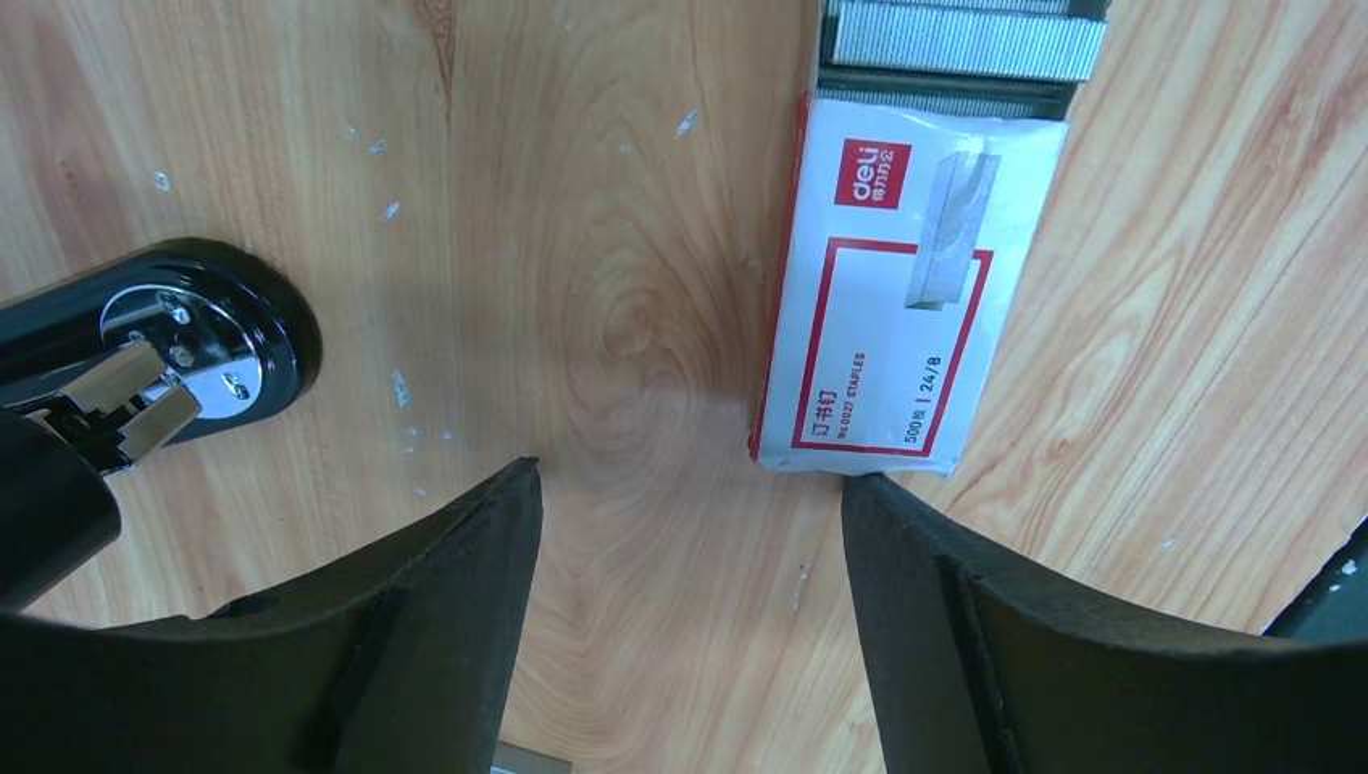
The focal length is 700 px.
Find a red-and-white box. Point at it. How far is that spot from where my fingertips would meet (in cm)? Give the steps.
Where the fingertips would meet: pixel (689, 475), depth ≈ 14.9 cm
Red-and-white box: pixel (923, 184), depth ≈ 10.6 cm
Ahead = object depth - fingertip depth = 10.6 - 14.9 = -4.3 cm
Right of the fingertips ≈ 3.6 cm
Down from the fingertips ≈ -4.9 cm
Straight-line distance = √(ahead² + right² + down²) = √((-4.3)² + 3.6² + (-4.9)²) = 7.4 cm
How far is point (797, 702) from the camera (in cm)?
19.4
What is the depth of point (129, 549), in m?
0.170
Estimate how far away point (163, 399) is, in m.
0.115
